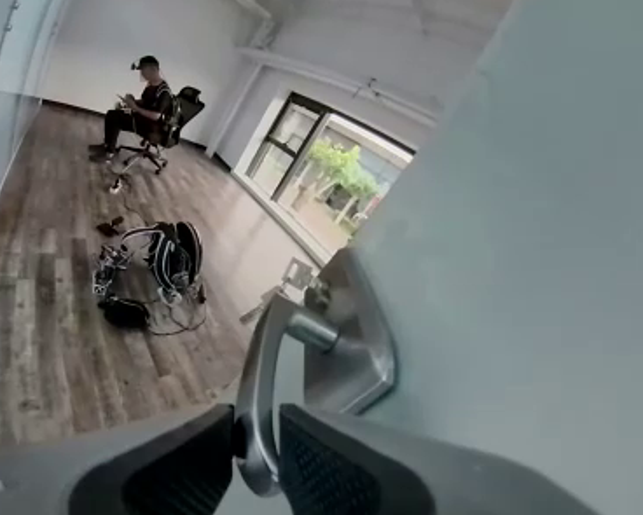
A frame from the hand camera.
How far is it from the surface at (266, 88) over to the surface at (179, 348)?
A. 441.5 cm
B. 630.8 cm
A

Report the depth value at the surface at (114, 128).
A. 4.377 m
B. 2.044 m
B

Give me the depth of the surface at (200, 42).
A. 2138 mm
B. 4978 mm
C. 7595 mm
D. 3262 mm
D

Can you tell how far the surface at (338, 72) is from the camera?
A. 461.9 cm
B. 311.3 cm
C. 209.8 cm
B

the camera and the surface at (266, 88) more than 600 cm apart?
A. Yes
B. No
B

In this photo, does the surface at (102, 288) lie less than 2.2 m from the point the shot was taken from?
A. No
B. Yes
B

